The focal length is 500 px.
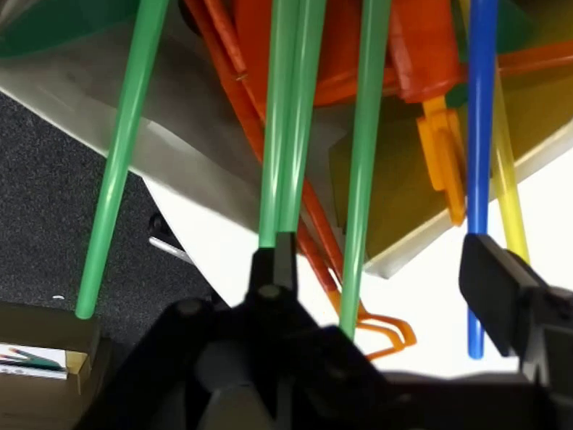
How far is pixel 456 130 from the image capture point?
176mm

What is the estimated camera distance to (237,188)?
0.218m

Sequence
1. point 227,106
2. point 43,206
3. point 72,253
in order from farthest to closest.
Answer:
1. point 72,253
2. point 43,206
3. point 227,106

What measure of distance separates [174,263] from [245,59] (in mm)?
1370

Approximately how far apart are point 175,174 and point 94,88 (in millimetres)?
44

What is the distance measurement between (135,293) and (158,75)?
149.2cm

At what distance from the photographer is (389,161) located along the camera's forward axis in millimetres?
239

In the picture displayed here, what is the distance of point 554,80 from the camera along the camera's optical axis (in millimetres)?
182

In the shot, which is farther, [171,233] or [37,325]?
[37,325]

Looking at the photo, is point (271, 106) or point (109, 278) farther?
point (109, 278)

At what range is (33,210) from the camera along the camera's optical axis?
4.384 feet

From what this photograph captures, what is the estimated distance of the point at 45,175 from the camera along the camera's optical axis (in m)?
1.250

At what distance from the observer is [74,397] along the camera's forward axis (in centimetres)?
161.4

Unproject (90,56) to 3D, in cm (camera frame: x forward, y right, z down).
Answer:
(19.1, -7.6, -6.2)

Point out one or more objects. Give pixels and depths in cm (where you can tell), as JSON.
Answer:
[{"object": "blue straw", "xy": [482, 122], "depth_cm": 16.5}, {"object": "green straw", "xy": [366, 130]}]

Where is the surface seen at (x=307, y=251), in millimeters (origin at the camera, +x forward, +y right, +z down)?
(221, 9, 16)

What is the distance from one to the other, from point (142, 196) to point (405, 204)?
3.832ft

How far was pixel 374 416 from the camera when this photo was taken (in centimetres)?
7.8
